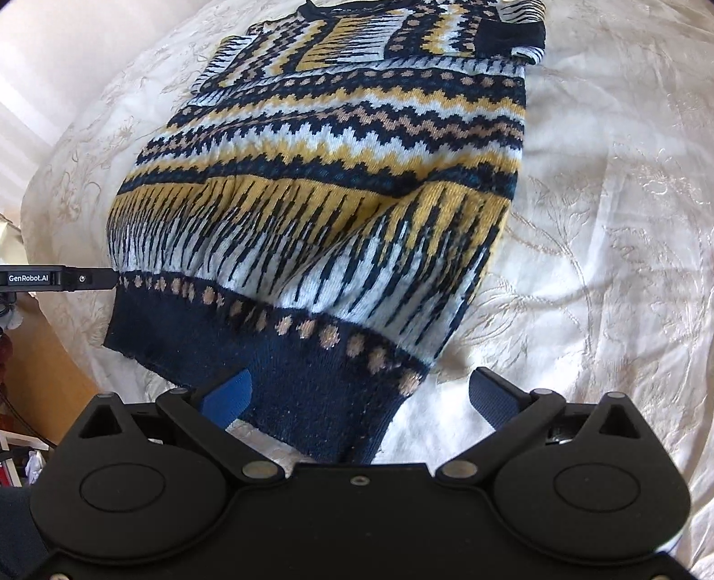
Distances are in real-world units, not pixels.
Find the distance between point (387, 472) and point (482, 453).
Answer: About 20 mm.
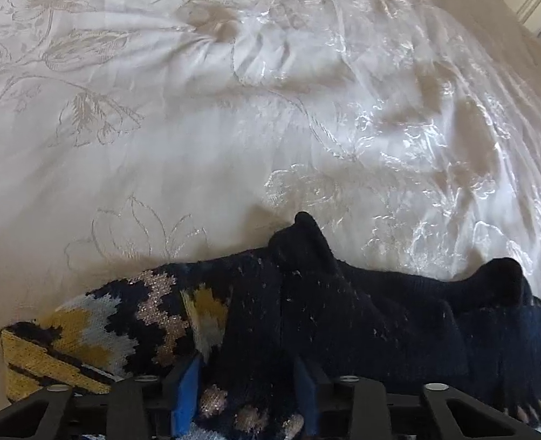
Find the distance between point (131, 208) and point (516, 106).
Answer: About 636 mm.
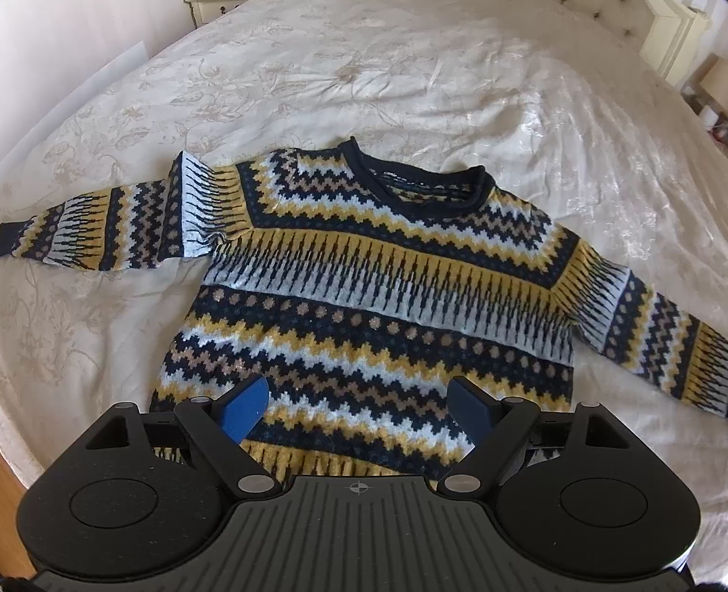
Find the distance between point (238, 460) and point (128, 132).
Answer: About 557 mm.
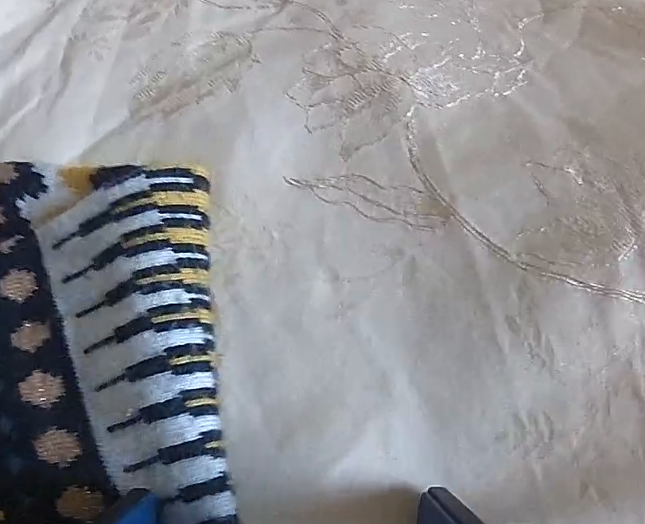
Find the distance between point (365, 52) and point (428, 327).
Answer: About 122 mm.
